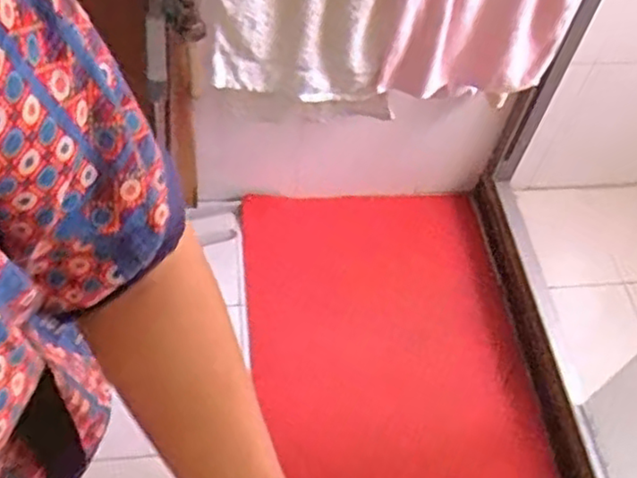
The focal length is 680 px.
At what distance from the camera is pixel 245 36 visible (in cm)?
98.9

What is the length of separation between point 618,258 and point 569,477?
0.529m

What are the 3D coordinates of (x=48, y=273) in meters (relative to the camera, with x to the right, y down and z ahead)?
(-0.129, 0.016, 0.327)

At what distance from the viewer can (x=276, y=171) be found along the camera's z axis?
1.736m

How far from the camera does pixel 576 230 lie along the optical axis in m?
1.613

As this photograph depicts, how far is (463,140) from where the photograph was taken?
159.6 centimetres

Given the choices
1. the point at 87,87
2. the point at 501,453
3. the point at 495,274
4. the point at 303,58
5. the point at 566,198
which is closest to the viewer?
the point at 87,87

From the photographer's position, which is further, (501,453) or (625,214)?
(625,214)

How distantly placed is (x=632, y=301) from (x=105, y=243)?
1.491 m

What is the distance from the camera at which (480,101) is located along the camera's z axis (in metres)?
1.468

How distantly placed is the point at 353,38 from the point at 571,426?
87.2cm

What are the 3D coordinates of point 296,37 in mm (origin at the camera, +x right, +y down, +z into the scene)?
(-33, -308, 1012)

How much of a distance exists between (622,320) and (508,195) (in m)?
0.381

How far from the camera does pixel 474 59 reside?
108.2 cm

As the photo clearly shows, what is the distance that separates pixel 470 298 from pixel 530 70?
21.58 inches

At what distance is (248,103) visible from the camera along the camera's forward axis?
1182 mm

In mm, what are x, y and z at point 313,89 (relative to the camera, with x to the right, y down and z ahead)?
(-8, -246, 1092)

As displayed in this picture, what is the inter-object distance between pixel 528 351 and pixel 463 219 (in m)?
0.319

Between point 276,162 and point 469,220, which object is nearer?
point 469,220

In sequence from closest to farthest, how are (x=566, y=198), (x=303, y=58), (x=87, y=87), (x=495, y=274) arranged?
(x=87, y=87) < (x=303, y=58) < (x=495, y=274) < (x=566, y=198)

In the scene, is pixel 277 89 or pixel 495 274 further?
pixel 495 274

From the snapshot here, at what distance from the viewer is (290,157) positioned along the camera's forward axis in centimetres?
172.1

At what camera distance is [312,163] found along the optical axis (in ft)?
5.669
